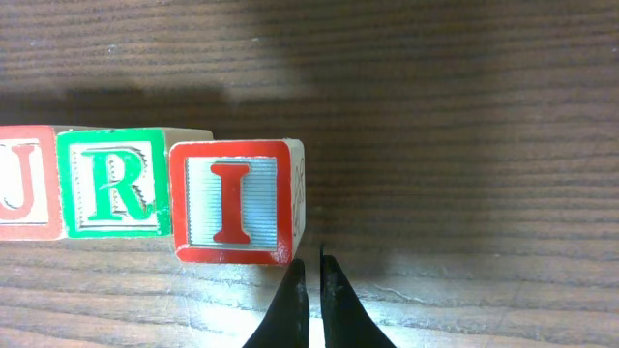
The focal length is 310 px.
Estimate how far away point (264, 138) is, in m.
0.10
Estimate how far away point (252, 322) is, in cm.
11.0
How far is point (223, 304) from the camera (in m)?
0.11
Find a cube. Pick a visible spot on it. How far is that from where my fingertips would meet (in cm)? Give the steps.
Where the fingertips would meet: at (305, 287), depth: about 9.5 cm
Cube: at (237, 178), depth: about 7.4 cm
Ahead = object depth - fingertip depth = 7.4 - 9.5 = -2.1 cm
Right of the fingertips: about -1.6 cm
Down from the fingertips: about -3.3 cm
Straight-line distance = sqrt(ahead^2 + right^2 + down^2) = sqrt((-2.1)^2 + (-1.6)^2 + (-3.3)^2) = 4.2 cm
